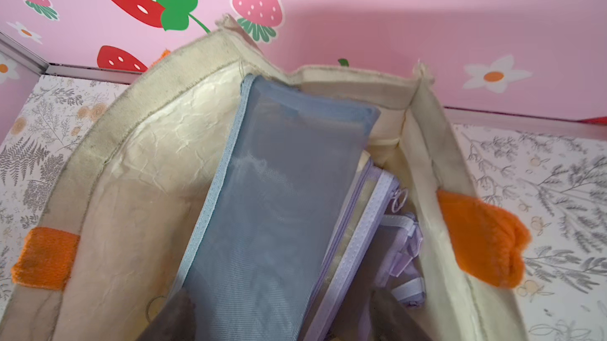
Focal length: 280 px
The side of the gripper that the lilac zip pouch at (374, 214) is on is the right.
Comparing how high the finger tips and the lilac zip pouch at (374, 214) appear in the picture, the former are lower.
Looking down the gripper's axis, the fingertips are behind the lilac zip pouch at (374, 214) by 12 centimetres.
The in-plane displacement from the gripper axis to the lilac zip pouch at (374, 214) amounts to 8 centimetres to the right and 6 centimetres down.
